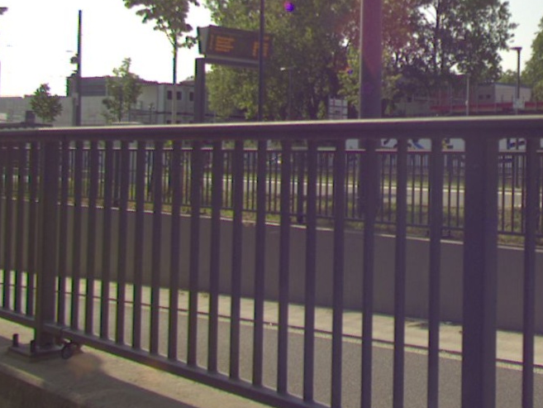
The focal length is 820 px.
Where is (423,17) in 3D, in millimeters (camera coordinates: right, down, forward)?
(13348, -15900, 70826)

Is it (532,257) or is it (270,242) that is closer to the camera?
(532,257)

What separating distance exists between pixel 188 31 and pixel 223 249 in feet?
18.9

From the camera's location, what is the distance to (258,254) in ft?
38.7

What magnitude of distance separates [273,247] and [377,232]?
172cm

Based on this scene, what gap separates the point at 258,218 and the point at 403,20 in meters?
60.9

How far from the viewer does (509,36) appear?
68.9 meters

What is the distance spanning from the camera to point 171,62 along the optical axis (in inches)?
629

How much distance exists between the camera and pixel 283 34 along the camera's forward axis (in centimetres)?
5801

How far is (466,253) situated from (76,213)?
8.86 metres

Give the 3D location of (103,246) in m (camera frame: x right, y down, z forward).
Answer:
(-2.81, 0.68, 14.99)

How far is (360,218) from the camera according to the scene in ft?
39.2

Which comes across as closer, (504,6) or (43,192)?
(43,192)

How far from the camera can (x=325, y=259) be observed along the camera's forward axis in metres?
10.7

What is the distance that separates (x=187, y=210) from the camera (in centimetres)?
1419

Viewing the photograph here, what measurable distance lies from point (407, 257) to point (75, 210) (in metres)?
7.98

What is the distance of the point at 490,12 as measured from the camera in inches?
2815

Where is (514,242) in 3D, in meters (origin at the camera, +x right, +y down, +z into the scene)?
(2.69, 0.43, 8.94)

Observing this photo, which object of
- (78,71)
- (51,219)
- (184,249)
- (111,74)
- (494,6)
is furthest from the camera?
(494,6)

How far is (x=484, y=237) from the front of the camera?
369 inches

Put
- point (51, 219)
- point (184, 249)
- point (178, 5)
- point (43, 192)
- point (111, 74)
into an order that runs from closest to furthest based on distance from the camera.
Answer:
point (43, 192) → point (184, 249) → point (178, 5) → point (51, 219) → point (111, 74)

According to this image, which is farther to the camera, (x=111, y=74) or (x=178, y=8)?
(x=111, y=74)

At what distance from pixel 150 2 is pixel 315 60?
45223 mm
